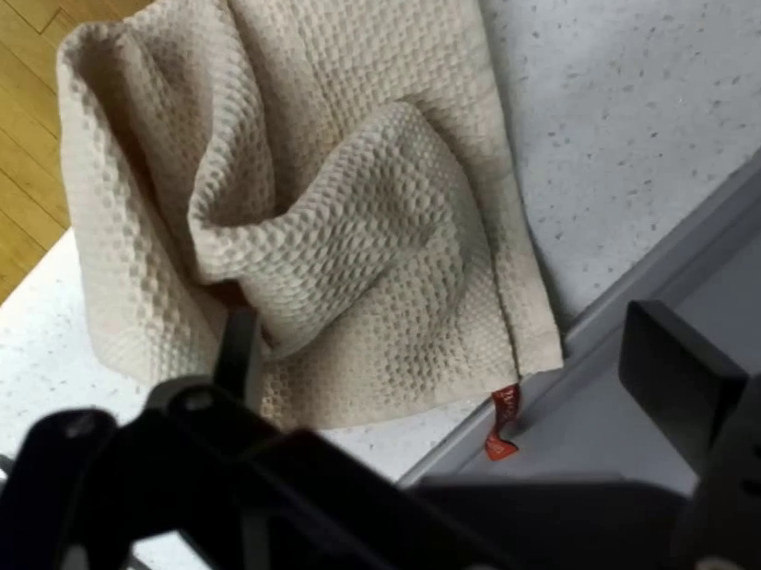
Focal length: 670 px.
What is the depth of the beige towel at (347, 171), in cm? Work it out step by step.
True span ≈ 17.1 cm
Opposite edges: (75, 237), (505, 133)
Apparent span = √((505 - 75)² + (237 - 133)²) = 442 px
Distance = focal length · true span / apparent span = 670 · 17.1 / 442 = 25.9 cm
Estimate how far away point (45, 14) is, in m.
1.123
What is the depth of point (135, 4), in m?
1.104
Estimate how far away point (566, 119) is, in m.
0.268
